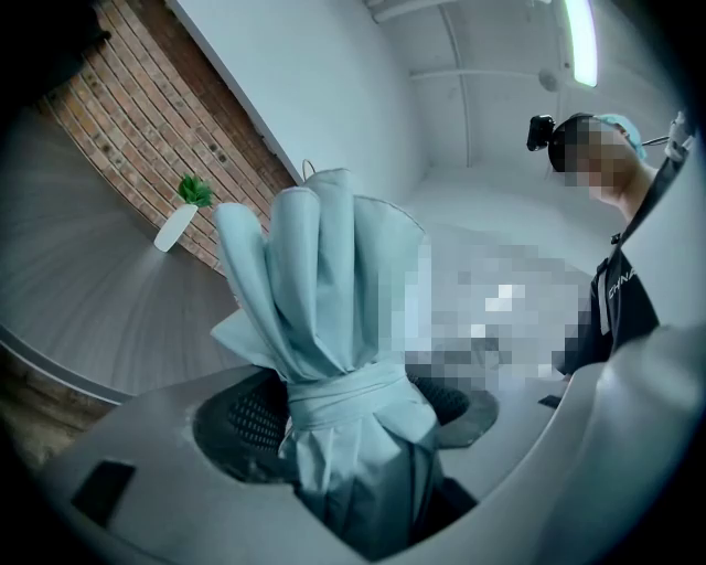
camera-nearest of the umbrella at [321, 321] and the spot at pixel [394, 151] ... umbrella at [321, 321]
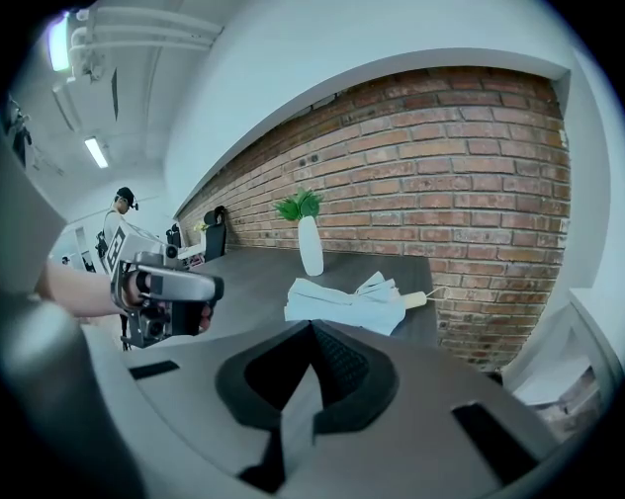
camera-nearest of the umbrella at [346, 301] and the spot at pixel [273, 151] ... umbrella at [346, 301]
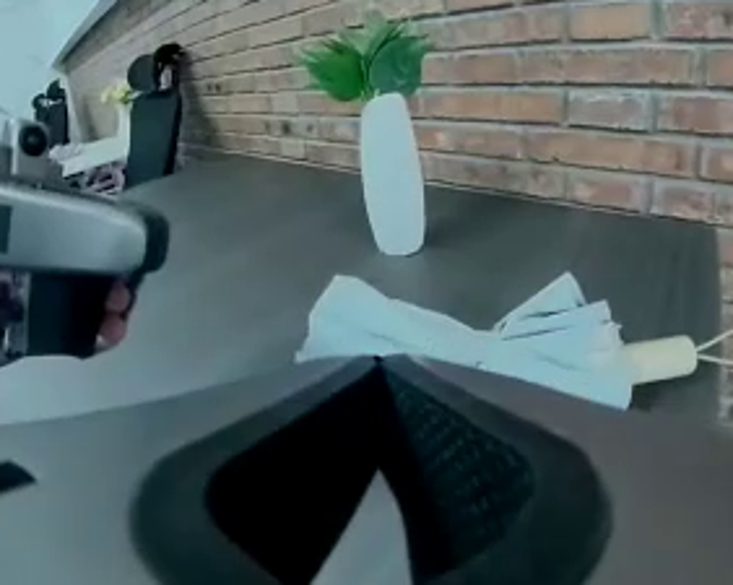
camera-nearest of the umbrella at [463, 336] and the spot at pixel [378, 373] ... spot at pixel [378, 373]
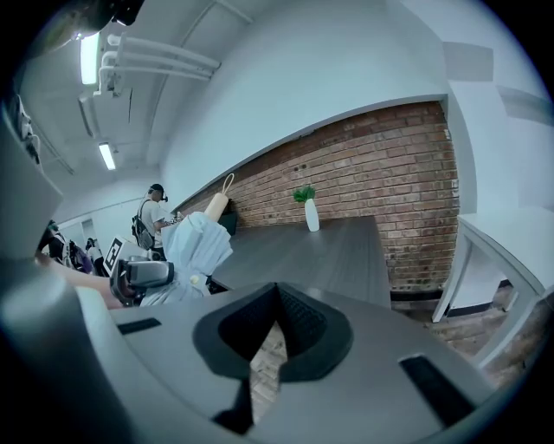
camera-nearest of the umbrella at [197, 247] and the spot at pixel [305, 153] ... umbrella at [197, 247]
